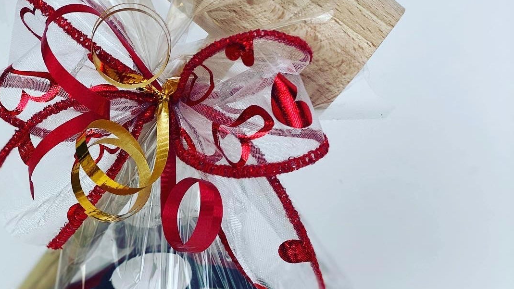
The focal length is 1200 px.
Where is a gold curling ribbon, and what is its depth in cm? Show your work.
Pixel: (125, 134)
Edge pixels: (111, 222), (144, 6)
Span in the image = sqrt((144 - 111)^2 + (222 - 6)^2) = 219 px
Physical span ≈ 8.4 cm
Depth = focal length * physical span / span in the image = 1200 * 8.4 / 219 = 46.0 cm
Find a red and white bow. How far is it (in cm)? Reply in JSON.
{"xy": [208, 138], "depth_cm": 48.0}
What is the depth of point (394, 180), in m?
0.681
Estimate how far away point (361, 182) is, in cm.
68.1
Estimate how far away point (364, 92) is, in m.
0.481
